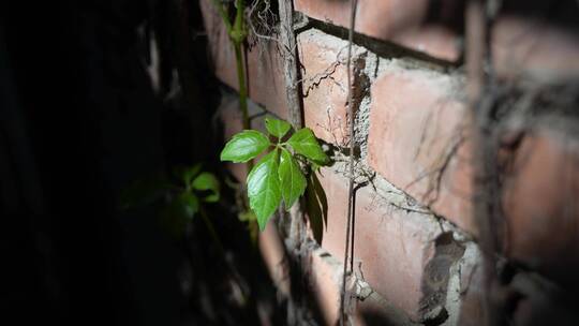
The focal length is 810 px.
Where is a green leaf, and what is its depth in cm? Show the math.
Pixel: (264, 188)
Endpoints: (261, 230), (268, 153)
Apparent span = sqrt((268 - 261)^2 + (230 - 153)^2) = 77 px
True span: about 4.9 cm
Distance from the camera = focal length * true span / apparent span = 810 * 4.9 / 77 = 51.5 cm
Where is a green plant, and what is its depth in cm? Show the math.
Pixel: (275, 164)
Endpoints: (260, 228), (288, 123)
Apparent span = sqrt((288 - 260)^2 + (228 - 123)^2) = 109 px
True span: about 7.0 cm
Distance from the camera = focal length * true span / apparent span = 810 * 7.0 / 109 = 52.0 cm
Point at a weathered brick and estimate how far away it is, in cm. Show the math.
Pixel: (421, 138)
Endpoints: (391, 63), (469, 231)
Apparent span = sqrt((469 - 391)^2 + (231 - 63)^2) = 185 px
True span: about 10.2 cm
Distance from the camera = focal length * true span / apparent span = 810 * 10.2 / 185 = 44.7 cm
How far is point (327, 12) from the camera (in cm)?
49.5
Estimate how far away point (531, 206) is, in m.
0.41
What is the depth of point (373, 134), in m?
0.49
